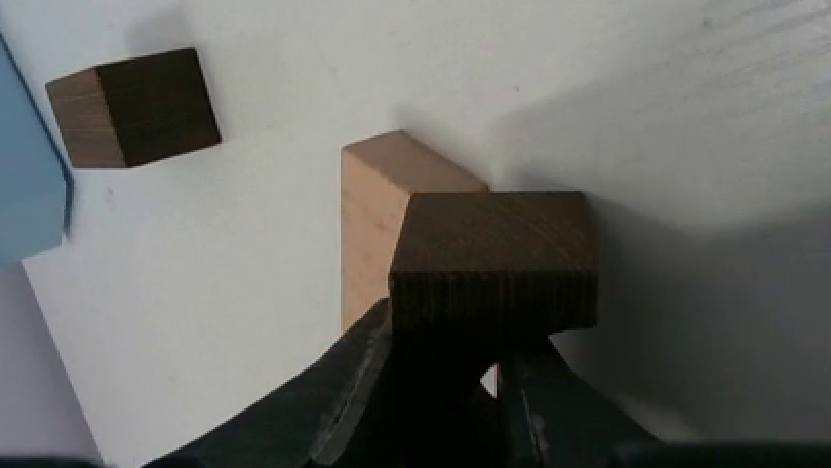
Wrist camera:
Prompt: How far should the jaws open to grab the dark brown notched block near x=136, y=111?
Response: about 29 millimeters

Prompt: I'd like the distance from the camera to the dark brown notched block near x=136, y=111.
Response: about 227 millimeters

